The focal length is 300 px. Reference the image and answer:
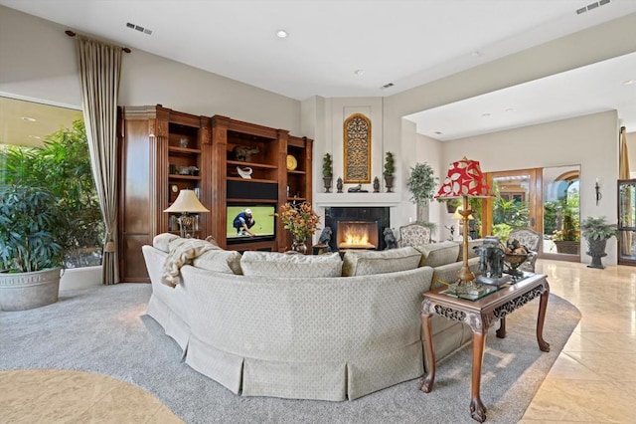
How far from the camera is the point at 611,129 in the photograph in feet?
20.9

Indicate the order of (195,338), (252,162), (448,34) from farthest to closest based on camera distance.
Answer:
1. (252,162)
2. (448,34)
3. (195,338)

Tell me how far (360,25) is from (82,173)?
457 centimetres

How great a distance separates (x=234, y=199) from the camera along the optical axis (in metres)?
5.55

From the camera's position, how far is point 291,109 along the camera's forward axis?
7016mm

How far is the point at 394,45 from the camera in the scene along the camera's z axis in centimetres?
476

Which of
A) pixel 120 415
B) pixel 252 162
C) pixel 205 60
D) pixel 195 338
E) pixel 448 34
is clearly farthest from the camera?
pixel 252 162

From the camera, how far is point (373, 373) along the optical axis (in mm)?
1941

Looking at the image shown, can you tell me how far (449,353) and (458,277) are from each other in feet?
2.66

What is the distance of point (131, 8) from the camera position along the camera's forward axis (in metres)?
3.87

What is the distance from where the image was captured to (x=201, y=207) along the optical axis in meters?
4.24

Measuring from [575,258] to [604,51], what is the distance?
4.70m

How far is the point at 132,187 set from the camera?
4688 mm

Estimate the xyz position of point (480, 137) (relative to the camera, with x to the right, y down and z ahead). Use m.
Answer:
(4.54, -2.07, 8.46)

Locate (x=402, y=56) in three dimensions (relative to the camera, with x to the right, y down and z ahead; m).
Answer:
(1.43, -2.62, 5.11)

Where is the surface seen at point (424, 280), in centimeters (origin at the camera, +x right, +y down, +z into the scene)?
(74, 47, 211)

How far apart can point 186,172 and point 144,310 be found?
2.54m

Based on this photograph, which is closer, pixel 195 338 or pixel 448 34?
pixel 195 338

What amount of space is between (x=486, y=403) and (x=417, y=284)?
2.64 ft

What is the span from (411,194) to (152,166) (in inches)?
203

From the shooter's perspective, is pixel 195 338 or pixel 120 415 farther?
pixel 195 338

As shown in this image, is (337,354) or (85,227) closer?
(337,354)

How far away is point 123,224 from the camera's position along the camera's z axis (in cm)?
465
